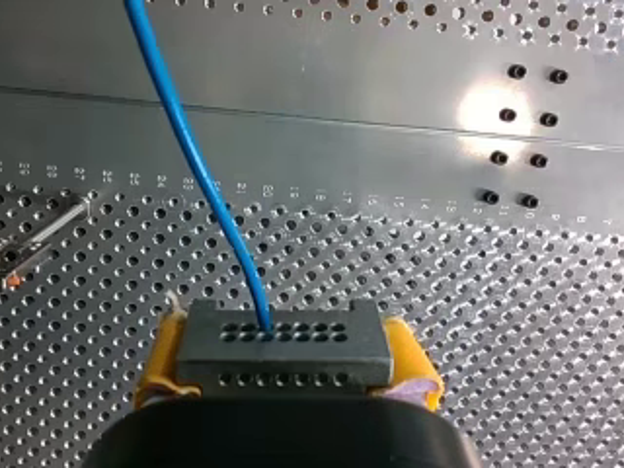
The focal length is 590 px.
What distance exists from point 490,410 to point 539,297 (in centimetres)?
10.6

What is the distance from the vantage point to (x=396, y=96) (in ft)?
1.404

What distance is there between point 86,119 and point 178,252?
0.117 metres

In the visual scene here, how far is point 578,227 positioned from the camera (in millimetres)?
465

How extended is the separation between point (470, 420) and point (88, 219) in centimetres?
35.5

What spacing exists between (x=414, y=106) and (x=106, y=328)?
11.60 inches

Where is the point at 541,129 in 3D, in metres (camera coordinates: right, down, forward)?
(0.166, -0.076, 0.442)

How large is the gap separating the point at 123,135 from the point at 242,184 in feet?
0.305

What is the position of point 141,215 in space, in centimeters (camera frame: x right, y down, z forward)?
(-12.9, -1.4, 43.8)

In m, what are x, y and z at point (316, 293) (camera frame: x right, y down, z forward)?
(0.004, 0.047, 0.466)

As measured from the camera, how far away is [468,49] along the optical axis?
0.422m

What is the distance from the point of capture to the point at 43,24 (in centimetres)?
39.7

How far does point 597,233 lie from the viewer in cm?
46.8

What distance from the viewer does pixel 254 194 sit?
0.440 m

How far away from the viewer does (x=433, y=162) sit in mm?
443

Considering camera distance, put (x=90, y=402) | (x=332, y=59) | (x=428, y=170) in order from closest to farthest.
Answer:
(x=332, y=59) → (x=428, y=170) → (x=90, y=402)

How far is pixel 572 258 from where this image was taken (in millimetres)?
472

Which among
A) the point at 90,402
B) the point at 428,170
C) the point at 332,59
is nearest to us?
the point at 332,59

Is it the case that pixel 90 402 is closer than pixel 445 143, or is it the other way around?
pixel 445 143

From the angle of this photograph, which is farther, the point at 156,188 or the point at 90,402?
the point at 90,402

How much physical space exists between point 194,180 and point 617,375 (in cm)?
38.3

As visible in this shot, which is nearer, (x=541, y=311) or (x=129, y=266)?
(x=129, y=266)

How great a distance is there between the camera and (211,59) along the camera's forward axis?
41.2 cm
